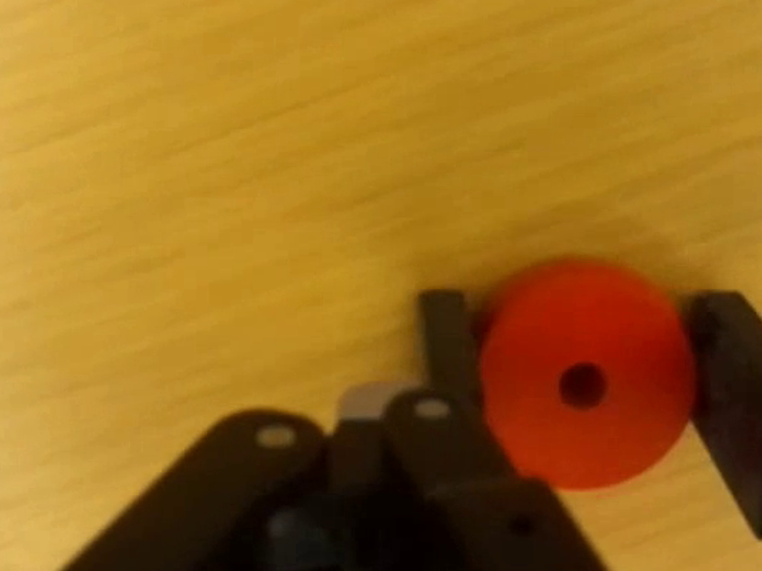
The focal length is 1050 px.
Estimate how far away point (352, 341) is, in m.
0.170
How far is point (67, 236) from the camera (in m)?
0.166
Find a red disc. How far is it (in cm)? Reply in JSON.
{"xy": [584, 349], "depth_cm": 16.0}
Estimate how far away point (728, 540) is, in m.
0.178
